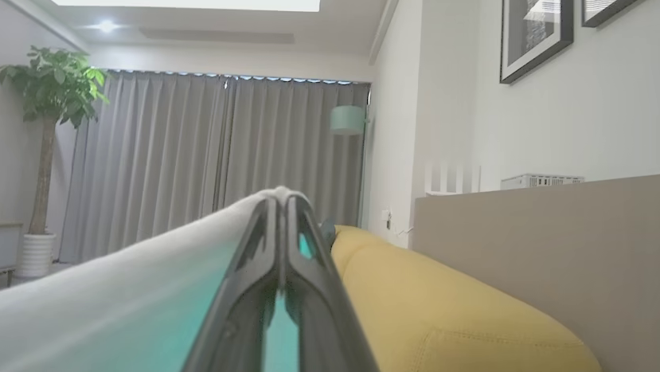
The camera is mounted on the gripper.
[request] Tell me how far into the scene the point at column 375, row 38 sits, measured from the camera.
[reply] That's 3.61 m.
[request] farther from camera: the yellow cushion located at column 469, row 354 or the point at column 200, row 162?
[reply] The point at column 200, row 162 is the farther one.
[request] The point at column 259, row 141 is how far from the camera?
[reply] About 3.95 m.
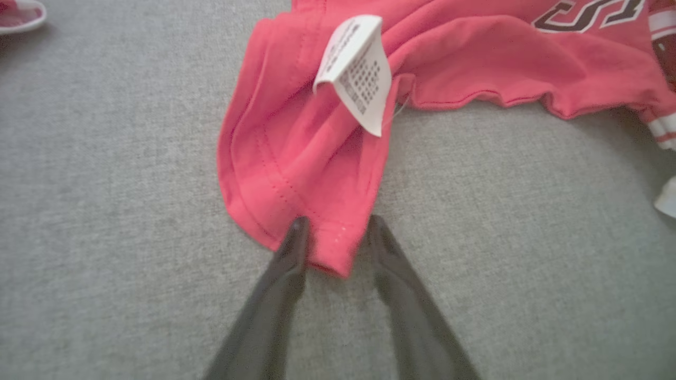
[request] Tell me how far into the scene the red hem located at column 337, row 250 sits, measured from the camera.
[reply] That's 0.10 m.
[request] farther from camera: the point at column 214, row 238 or the point at column 509, row 218?
[reply] The point at column 509, row 218 is the farther one.
[request] The point at column 622, row 239 is how far from the camera?
[reply] About 0.13 m.
